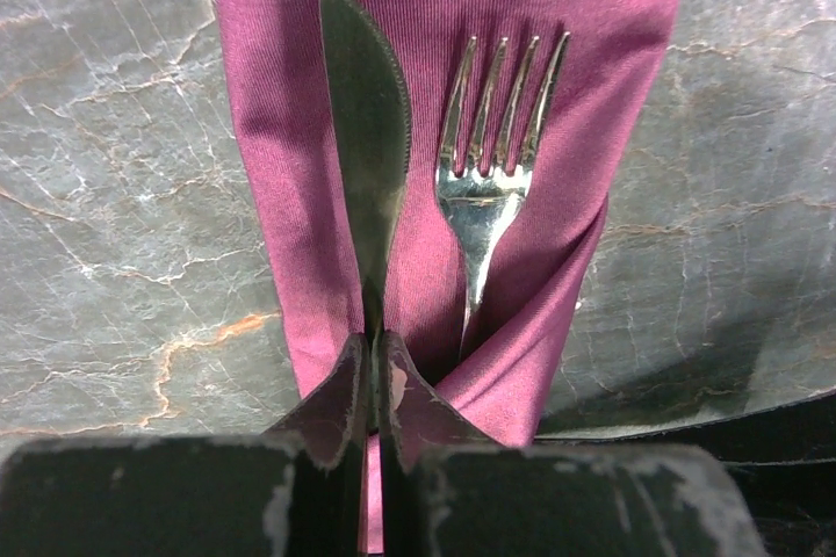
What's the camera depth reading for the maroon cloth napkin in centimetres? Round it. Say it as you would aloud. twelve centimetres
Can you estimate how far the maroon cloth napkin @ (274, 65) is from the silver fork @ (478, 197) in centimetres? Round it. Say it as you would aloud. six centimetres
